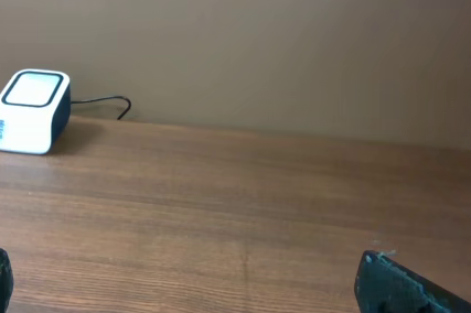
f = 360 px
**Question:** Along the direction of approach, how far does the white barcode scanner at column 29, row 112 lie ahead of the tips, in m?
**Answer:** 0.382 m

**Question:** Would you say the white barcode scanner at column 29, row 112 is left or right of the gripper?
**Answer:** left

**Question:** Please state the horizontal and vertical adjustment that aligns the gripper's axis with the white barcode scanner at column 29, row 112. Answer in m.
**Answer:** left: 0.214 m, down: 0.103 m

